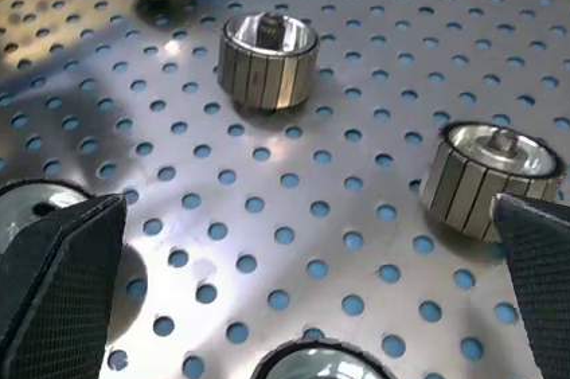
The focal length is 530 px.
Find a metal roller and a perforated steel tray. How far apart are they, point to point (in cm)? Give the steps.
Metal roller: pixel (484, 160), depth ≈ 14.7 cm
Perforated steel tray: pixel (277, 227), depth ≈ 16.8 cm
Difference in the image plane ≈ 6.0 cm
Depth difference = 16.8 − 14.7 = 2.1 cm
Distance = √(difference in the image plane² + depth difference²) = √(6.0² + 2.1²) = 6.4 cm
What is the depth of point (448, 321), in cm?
14.5
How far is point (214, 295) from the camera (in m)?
0.157
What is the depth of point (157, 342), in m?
0.147
